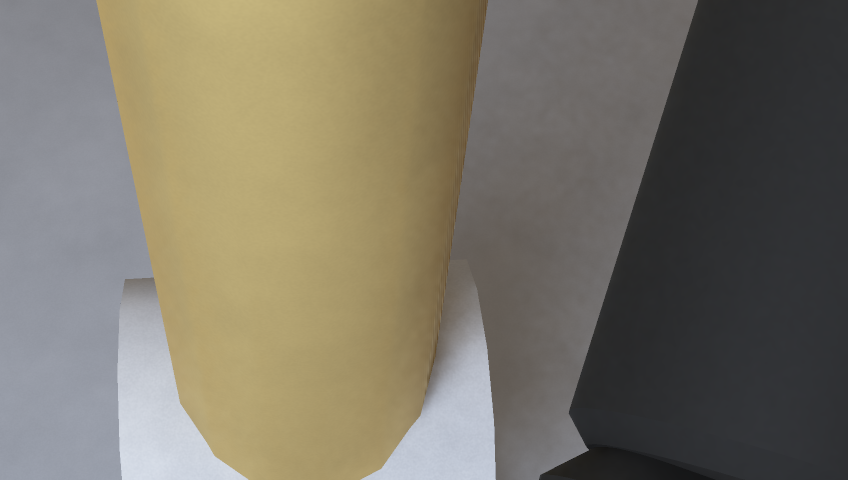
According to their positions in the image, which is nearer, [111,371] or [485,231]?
[111,371]

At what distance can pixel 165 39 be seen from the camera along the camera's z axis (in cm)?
26.2

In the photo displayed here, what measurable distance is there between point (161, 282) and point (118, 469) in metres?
0.275

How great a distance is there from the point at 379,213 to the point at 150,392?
0.157 m

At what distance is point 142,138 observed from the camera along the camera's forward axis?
0.305m

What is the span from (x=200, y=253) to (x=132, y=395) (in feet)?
0.411

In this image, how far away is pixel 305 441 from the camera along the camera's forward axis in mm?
407

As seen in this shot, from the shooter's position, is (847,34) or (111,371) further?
(111,371)

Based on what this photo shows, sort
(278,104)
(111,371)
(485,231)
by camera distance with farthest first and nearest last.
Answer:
1. (485,231)
2. (111,371)
3. (278,104)

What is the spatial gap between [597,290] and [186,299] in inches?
14.54

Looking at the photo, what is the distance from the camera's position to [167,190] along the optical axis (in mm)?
311

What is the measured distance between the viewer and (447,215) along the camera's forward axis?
1.126ft

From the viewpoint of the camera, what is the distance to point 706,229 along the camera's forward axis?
0.145 m

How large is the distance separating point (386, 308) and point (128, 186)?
40.0cm

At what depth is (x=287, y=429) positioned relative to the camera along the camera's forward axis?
400mm

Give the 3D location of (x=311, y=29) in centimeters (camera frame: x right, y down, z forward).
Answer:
(-2.0, -3.7, 25.0)

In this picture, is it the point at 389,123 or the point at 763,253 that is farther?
the point at 389,123

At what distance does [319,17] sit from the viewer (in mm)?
247

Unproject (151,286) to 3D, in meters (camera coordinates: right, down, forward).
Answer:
(-0.089, 0.015, 0.471)

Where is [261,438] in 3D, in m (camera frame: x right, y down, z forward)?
(-0.046, 0.056, 0.406)

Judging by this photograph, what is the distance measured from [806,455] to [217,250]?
20.6 cm

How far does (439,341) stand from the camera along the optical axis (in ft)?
1.485

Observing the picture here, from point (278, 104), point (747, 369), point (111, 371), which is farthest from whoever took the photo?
point (111, 371)
